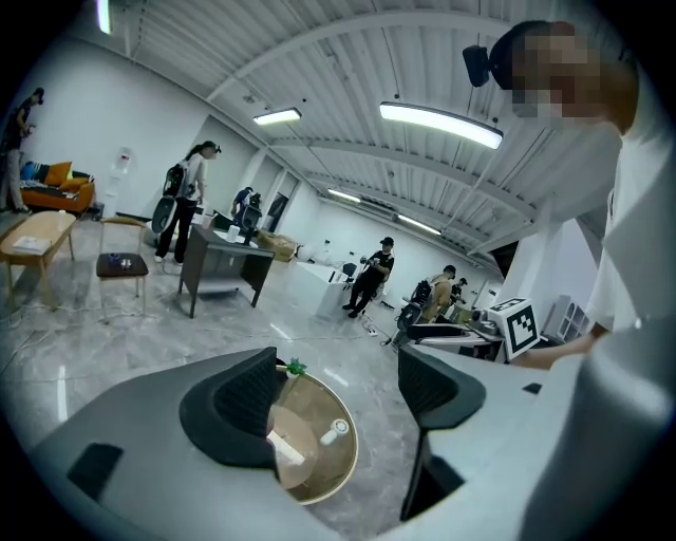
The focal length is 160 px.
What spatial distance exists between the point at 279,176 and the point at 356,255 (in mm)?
3630

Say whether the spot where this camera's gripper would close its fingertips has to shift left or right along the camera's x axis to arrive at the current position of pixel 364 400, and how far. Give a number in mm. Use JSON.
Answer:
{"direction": "right", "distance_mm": 228}

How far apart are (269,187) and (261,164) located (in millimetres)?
816

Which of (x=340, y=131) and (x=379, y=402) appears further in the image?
(x=340, y=131)

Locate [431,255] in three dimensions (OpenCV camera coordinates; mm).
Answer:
(2937, -473, 4633)

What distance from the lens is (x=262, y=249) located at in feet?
5.12

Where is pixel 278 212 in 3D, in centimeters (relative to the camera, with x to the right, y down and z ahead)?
(-216.8, -205.3, 533.5)

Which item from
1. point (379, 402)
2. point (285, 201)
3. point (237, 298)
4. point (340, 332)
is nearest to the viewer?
point (379, 402)

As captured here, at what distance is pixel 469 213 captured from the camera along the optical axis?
8.806ft

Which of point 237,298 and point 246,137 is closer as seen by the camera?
point 237,298

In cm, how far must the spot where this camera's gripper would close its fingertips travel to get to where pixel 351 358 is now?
193.9

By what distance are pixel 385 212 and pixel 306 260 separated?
3.10 m

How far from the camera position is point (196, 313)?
1.22 metres

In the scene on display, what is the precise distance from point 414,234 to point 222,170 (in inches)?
224.55

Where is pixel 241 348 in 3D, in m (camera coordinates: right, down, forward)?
(-0.848, 0.681, 1.181)

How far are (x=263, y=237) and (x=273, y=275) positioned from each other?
1.70 metres

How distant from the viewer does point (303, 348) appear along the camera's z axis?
1.58m

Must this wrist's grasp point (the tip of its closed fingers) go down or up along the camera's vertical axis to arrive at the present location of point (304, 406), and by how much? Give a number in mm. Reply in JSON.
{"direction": "down", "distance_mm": 664}

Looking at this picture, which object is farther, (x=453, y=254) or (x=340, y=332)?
(x=453, y=254)

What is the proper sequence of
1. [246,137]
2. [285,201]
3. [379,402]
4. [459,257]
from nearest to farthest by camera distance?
[379,402] < [246,137] < [459,257] < [285,201]

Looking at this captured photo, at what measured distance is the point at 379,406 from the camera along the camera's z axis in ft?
3.86

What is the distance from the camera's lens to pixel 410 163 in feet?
6.86

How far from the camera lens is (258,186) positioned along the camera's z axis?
13.925ft

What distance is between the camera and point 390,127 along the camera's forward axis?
5.701 feet

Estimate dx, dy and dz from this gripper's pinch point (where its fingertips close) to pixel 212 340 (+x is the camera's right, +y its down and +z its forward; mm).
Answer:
(-1067, 543, 962)

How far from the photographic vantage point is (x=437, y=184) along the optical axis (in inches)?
97.00

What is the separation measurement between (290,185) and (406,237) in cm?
439.7
